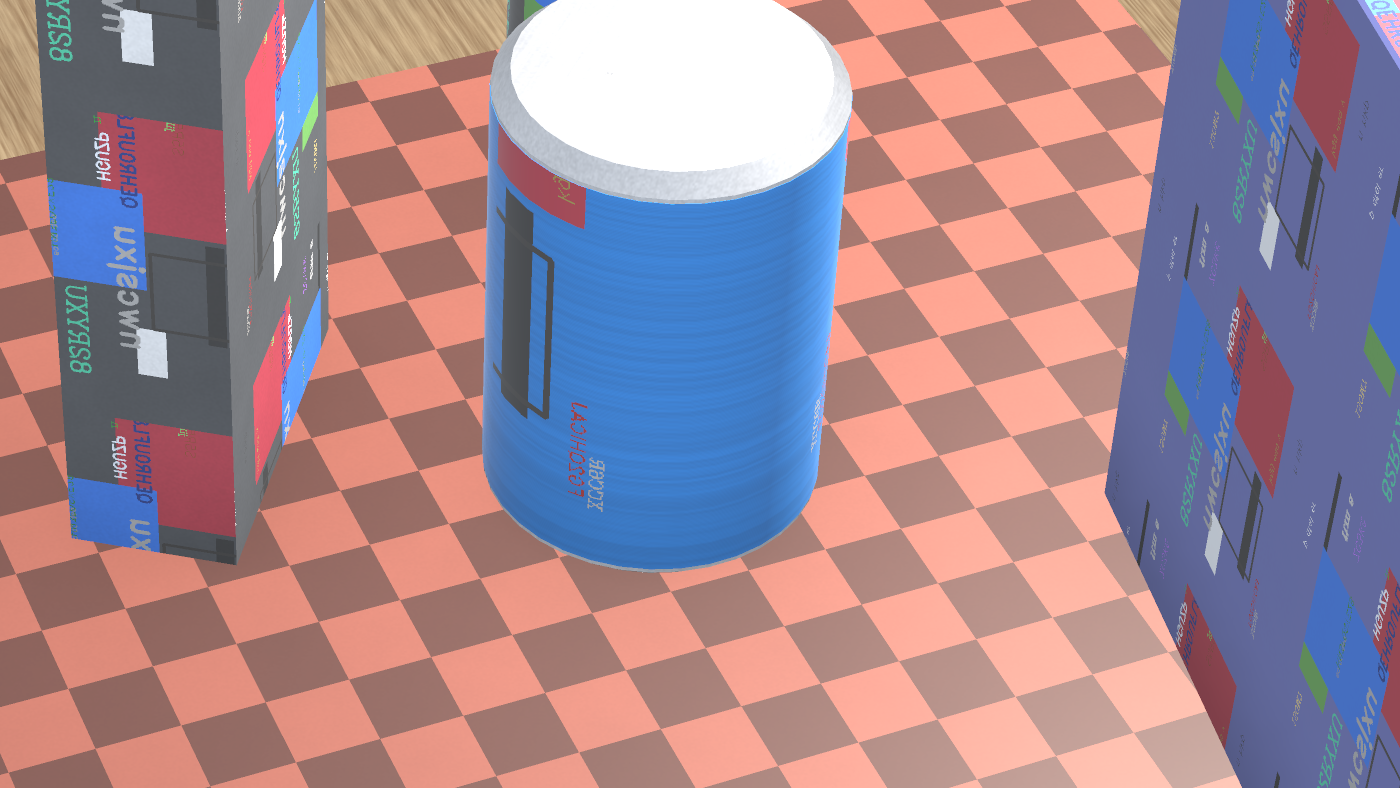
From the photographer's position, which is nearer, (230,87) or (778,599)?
(230,87)

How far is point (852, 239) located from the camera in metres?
0.987

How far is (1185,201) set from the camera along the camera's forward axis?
84.7 cm

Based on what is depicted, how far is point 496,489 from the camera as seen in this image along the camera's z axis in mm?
905

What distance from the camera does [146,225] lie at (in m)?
0.835

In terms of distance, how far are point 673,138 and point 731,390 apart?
0.059 metres

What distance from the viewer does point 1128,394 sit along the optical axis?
2.948 feet

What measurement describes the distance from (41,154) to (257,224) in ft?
0.501

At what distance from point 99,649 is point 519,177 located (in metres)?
0.135

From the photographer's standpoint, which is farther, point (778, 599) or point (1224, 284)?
point (778, 599)

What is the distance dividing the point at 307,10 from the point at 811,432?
140 millimetres

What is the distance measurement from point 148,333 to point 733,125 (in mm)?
127

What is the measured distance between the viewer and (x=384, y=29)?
2.455 metres

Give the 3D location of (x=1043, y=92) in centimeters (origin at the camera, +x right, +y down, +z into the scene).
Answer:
(8.5, -7.5, 103.4)

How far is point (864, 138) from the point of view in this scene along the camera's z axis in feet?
3.334

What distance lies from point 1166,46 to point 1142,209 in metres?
1.498

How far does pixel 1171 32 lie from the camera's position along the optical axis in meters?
2.492

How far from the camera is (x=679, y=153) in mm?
830

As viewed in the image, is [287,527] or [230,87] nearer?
[230,87]

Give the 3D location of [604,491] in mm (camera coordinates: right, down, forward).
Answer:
(-20, 21, 879)

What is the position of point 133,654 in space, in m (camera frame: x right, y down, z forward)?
(-0.118, 0.054, 0.872)
